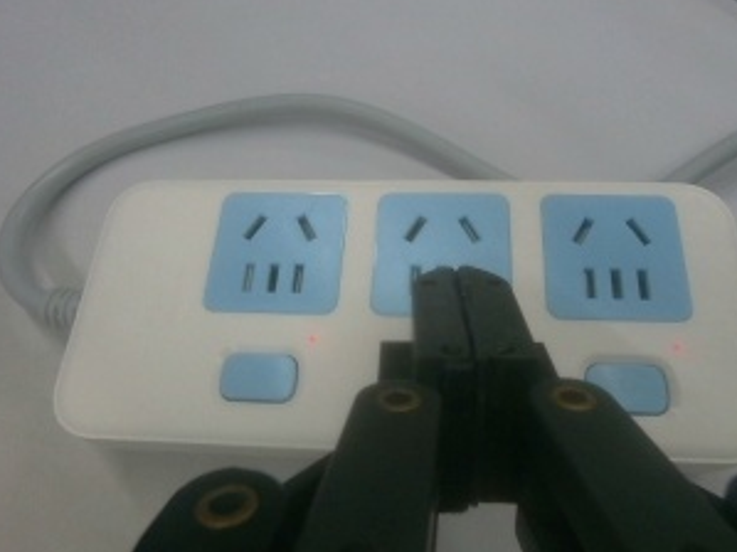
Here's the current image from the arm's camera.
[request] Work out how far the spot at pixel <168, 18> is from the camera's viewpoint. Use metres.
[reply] 0.222
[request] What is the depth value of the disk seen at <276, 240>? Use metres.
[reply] Disk not visible.
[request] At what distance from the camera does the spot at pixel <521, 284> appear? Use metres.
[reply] 0.128
